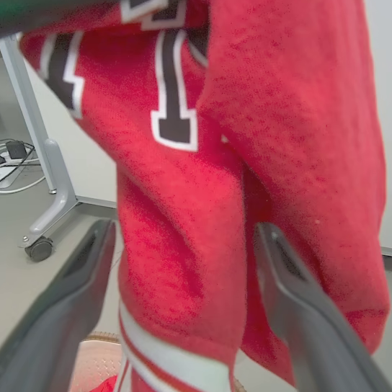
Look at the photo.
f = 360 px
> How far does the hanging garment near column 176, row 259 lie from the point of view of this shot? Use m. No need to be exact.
0.09 m
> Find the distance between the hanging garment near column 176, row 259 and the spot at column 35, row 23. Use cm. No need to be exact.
6 cm
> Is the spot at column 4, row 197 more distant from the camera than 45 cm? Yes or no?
yes
